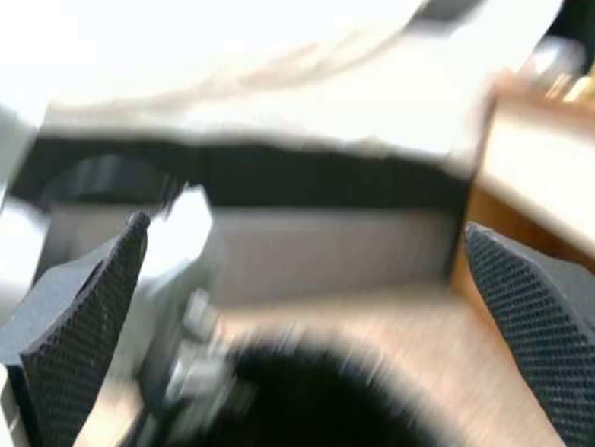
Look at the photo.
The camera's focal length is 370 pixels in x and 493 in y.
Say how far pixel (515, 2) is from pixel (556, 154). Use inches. 14.7
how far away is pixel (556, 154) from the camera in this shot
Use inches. 28.0
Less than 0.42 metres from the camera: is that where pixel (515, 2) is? no
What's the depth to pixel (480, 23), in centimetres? 92.1
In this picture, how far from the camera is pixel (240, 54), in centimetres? 72.4
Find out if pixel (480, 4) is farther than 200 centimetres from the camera no
